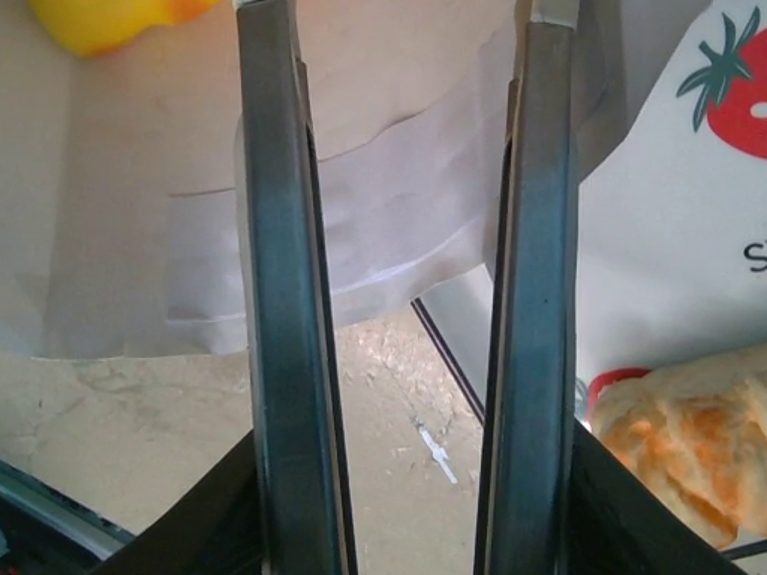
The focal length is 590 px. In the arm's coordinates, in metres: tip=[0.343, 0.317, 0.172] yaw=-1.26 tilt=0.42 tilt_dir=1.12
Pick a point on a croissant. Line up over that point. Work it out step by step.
Croissant: at (763, 440)
Going straight down, the gripper lands at: (418, 434)
Error right in the picture ~ 0.079 m
Error up in the picture ~ -0.055 m
Picture right, in the arm's axes = (cos(yaw), sin(yaw)) = (cos(-1.26), sin(-1.26)) = (0.306, -0.952)
Picture up, in the arm's axes = (-sin(yaw), cos(yaw)) = (0.952, 0.306)
Move = error right * picture right + error up * picture up = 0.079 * (0.306, -0.952) + (-0.055) * (0.952, 0.306) = (-0.028, -0.092) m
New position = tip + move = (0.343, 0.317) + (-0.028, -0.092) = (0.315, 0.225) m
Length of the move = sqrt((-0.028)**2 + (-0.092)**2) = 0.096 m
Lined up before moving (within 0.02 m)? 0.096 >= 0.02, so no
